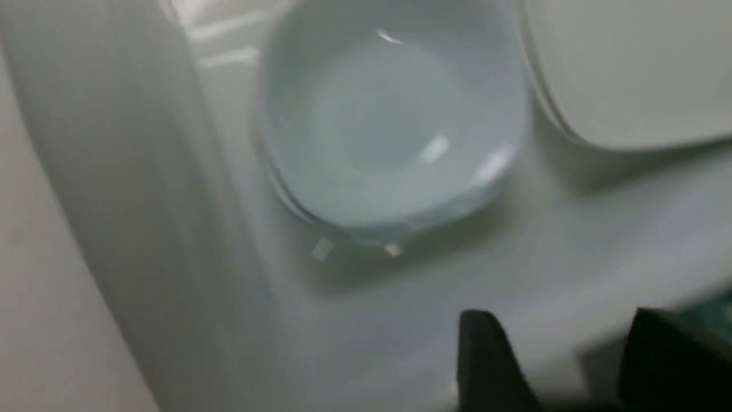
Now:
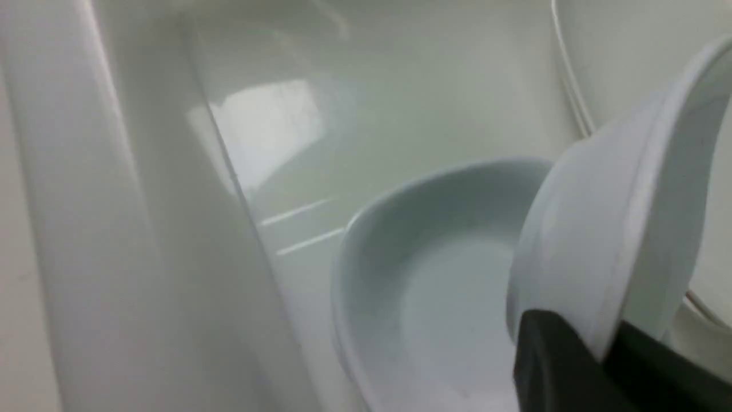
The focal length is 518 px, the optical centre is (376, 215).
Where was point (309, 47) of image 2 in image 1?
out of view
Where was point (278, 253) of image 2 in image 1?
[203, 65]
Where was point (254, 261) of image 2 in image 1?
[180, 71]
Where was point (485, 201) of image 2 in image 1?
[395, 21]
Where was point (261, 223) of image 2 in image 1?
[185, 35]
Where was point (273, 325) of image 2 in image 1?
[201, 130]
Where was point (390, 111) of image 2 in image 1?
out of view
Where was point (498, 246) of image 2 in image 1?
[406, 66]
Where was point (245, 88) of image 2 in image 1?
out of view
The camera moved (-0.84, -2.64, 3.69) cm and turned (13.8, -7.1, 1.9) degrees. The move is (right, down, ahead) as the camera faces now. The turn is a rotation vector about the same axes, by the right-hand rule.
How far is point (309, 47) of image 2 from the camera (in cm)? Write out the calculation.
In image 1: out of view, so can't triangulate
Depth by eye ≈ 30.3 cm
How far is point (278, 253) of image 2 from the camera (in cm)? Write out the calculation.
In image 1: (203, 65)
Lens distortion: small
Corrected for the turn = (203, 65) rotated by (-13.8, 7.1, -1.9) degrees = (275, 201)
Shift in y = 201 - 253 = -52 px
Pixels from centre = 201 - 215 = -14 px
Depth = (focal length · move down - pixels from centre · move ahead) / shift = (518 · (-2.64) - (-14) · 3.69) / (-52) = (-1367.52 - (-51.66)) / (-52) = -1315.86 / (-52) = 25.3 cm
